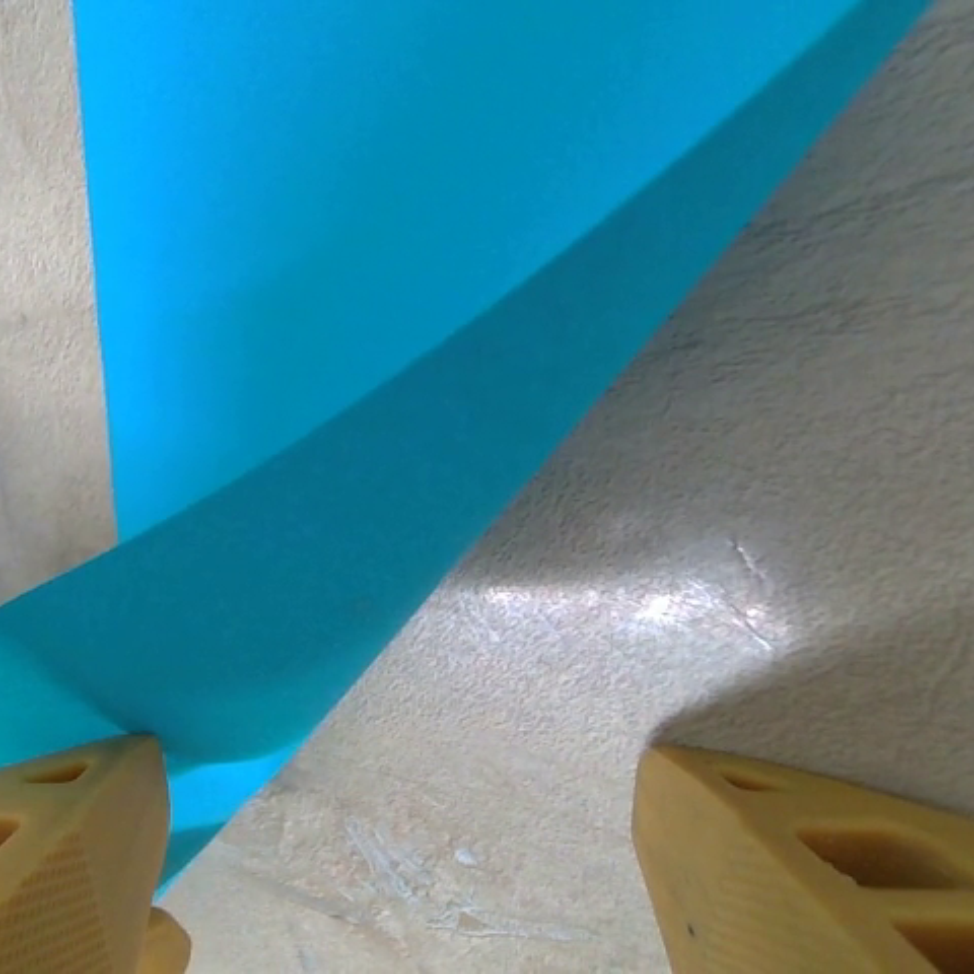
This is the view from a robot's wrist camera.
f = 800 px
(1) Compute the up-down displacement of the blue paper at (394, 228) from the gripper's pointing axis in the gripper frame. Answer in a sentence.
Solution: In the end effector frame, the vertical misalignment between the approach axis and the blue paper is 6.0 cm up.
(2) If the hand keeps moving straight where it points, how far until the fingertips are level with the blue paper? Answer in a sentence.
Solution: To be level with the blue paper, the gripper must still advance 0.8 cm.
